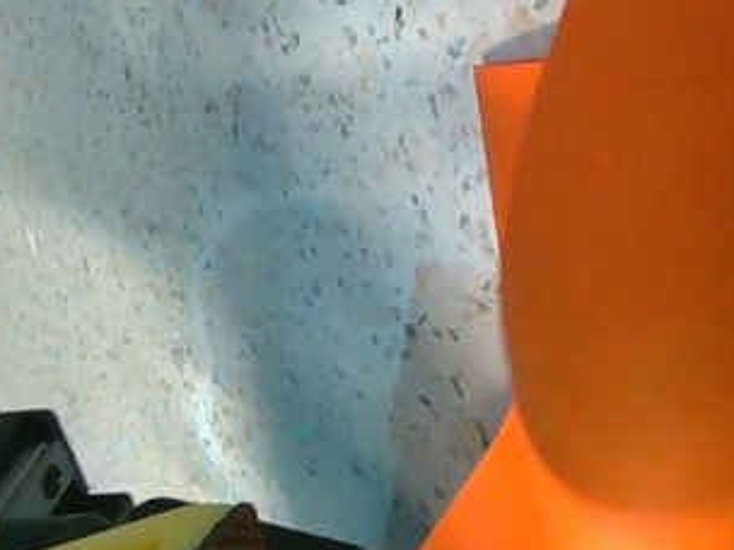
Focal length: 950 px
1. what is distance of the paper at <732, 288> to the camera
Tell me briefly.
Roughly 0.075 m from the viewpoint.
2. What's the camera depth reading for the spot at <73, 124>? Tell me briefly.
Close to 0.273 m.
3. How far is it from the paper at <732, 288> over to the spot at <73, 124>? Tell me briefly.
They're about 0.231 m apart.
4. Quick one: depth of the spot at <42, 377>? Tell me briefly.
Around 0.388 m.
